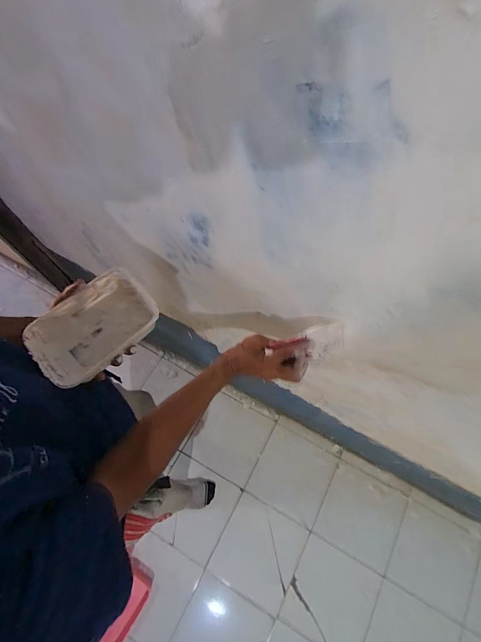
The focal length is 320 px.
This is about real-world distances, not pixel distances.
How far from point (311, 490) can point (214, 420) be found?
0.480 meters

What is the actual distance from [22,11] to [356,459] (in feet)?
5.060

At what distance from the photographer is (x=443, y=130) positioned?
0.202m

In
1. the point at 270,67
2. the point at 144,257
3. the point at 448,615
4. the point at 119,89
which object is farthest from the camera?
the point at 448,615

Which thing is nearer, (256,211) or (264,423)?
(256,211)

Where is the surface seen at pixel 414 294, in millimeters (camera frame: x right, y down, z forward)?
(187, -28, 342)

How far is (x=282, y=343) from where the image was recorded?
0.497 m

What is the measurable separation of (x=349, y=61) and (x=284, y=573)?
4.897 ft

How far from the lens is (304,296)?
45.4 cm

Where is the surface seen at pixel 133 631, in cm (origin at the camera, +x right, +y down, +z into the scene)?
(-38.7, 112.0, 115.2)

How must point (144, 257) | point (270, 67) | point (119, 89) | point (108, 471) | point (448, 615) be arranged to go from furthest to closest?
point (448, 615)
point (144, 257)
point (108, 471)
point (119, 89)
point (270, 67)

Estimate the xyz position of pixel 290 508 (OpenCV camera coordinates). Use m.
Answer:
(0.198, 0.748, 1.271)

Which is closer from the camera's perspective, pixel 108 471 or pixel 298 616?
pixel 108 471

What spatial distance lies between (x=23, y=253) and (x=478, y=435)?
4.303ft

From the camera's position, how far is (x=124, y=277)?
50.2 cm

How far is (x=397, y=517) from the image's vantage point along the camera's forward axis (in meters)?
1.233

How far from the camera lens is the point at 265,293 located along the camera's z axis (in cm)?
50.5

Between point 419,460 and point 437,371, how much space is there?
23.13 inches

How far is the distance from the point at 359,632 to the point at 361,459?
56.8 cm

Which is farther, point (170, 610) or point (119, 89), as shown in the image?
point (170, 610)

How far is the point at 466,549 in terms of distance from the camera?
1229mm

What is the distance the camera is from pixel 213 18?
0.698 ft

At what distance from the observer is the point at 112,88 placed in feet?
1.037
